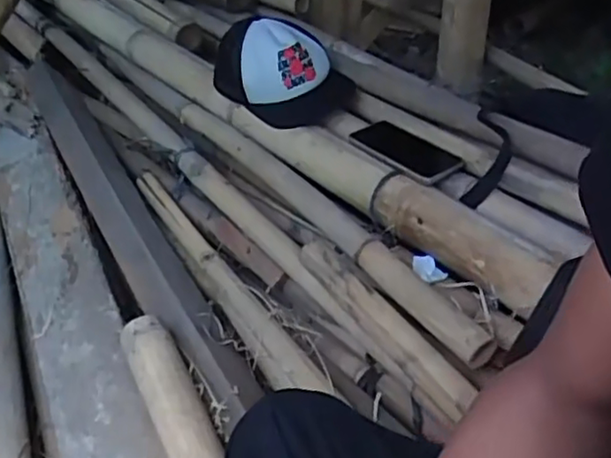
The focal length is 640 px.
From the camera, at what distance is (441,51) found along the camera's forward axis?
3.689ft

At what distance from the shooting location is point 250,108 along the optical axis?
100.6cm

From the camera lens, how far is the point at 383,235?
0.873 meters

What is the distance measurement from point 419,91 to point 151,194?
1.514 feet

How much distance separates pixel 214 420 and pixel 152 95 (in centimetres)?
74.6

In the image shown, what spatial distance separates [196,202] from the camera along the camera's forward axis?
1.020m

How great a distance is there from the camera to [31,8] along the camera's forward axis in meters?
1.421

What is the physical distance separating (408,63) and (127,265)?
4.999ft

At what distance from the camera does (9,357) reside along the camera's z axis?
2.587 ft

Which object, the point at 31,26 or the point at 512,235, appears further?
the point at 31,26

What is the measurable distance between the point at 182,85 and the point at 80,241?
0.376m

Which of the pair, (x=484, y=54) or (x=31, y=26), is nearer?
(x=484, y=54)

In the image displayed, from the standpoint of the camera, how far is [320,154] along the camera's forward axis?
93.5cm

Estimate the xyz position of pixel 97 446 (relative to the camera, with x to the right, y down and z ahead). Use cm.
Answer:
(-22.0, 22.8, 69.6)

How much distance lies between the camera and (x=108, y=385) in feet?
2.388

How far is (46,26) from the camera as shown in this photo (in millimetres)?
1357

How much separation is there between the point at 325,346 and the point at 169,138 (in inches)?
19.58

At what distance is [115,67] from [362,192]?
0.711m

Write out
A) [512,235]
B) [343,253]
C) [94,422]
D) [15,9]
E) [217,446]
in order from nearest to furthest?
[217,446] < [94,422] < [512,235] < [343,253] < [15,9]

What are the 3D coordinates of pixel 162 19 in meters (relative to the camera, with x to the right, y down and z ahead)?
(-0.300, -0.438, 1.282)

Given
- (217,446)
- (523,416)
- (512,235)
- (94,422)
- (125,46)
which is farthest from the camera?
(125,46)

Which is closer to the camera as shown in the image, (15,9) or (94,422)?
(94,422)

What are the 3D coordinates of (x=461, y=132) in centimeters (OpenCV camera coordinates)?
(22.3, -14.0, 90.8)
